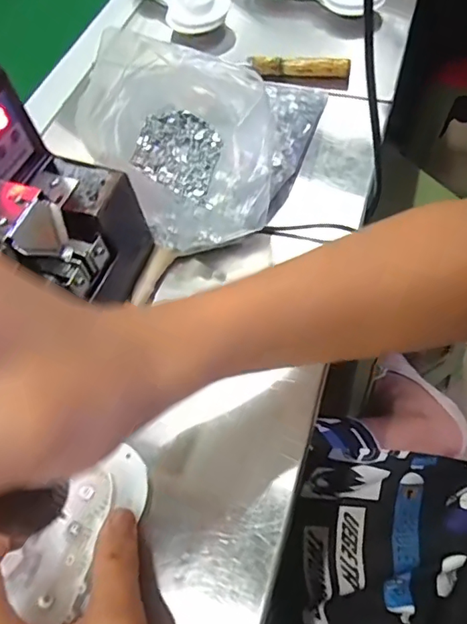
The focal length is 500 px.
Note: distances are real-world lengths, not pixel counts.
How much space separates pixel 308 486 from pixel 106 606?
23.9cm

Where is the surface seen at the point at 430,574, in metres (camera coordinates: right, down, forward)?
(0.141, 0.183, 0.365)

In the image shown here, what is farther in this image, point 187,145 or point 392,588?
point 187,145

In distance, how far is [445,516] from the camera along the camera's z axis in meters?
0.381

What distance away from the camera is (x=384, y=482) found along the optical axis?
0.427 meters

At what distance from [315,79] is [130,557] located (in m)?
0.411

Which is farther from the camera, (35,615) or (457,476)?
(457,476)

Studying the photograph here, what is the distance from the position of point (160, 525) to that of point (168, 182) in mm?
283

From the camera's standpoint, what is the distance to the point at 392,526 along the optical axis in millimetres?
392

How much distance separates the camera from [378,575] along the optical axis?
1.258ft

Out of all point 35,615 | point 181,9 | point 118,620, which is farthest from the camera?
point 181,9

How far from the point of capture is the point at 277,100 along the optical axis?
40.8 centimetres

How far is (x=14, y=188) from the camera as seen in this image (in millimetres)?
278

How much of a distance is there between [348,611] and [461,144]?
128.7 cm

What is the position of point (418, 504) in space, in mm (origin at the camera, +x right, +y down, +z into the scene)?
(146, 148, 398)

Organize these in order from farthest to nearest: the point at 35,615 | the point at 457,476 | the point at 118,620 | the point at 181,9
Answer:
1. the point at 181,9
2. the point at 457,476
3. the point at 35,615
4. the point at 118,620

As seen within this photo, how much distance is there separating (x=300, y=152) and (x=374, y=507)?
293mm

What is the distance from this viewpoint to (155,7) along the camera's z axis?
1.794ft

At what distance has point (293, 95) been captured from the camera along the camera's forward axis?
0.413m

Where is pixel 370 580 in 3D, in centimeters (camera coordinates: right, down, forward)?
(10.3, 19.6, 38.5)

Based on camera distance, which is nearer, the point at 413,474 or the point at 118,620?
the point at 118,620

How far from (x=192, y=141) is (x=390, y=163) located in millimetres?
395

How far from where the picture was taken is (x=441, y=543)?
0.371 metres
